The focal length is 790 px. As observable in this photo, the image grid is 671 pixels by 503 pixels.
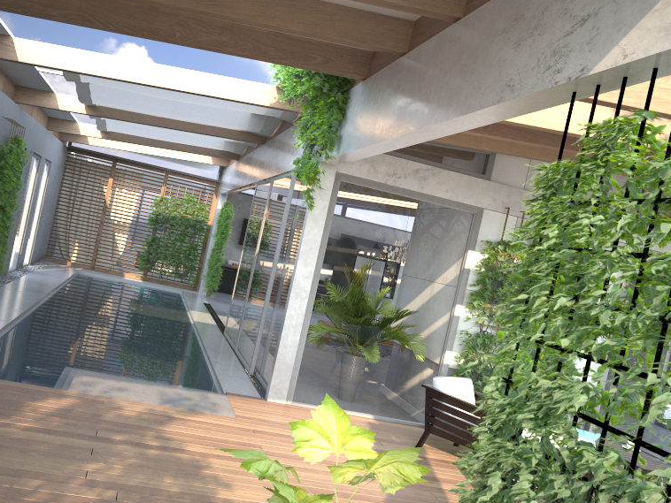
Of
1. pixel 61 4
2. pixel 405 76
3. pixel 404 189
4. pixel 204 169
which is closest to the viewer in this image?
pixel 405 76

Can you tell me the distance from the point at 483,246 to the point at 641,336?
6.53 m

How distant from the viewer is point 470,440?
296 inches

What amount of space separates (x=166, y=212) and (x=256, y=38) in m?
14.7

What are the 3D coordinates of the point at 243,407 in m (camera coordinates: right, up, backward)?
(-0.95, -1.61, -8.08)

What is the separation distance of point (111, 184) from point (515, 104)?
18.4 meters

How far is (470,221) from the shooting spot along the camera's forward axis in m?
9.18

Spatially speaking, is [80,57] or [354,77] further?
[80,57]

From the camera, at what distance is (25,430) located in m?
5.69

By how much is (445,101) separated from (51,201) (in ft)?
55.1

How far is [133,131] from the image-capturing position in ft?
54.2

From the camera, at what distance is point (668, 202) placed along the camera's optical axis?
9.25 ft

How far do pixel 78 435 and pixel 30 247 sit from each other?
1355 centimetres

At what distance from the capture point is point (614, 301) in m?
2.80

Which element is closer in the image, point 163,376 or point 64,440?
point 64,440

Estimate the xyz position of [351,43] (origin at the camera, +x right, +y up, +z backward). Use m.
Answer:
(0.13, 1.63, -6.20)

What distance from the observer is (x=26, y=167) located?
591 inches

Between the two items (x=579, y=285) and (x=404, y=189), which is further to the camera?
(x=404, y=189)

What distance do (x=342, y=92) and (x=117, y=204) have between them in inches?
589

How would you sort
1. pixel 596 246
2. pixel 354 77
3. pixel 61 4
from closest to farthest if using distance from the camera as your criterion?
pixel 596 246, pixel 61 4, pixel 354 77

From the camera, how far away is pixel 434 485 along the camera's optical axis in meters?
6.63

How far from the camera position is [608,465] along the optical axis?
8.95ft

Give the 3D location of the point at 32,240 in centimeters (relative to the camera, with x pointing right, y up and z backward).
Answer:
(-706, 24, -1828)
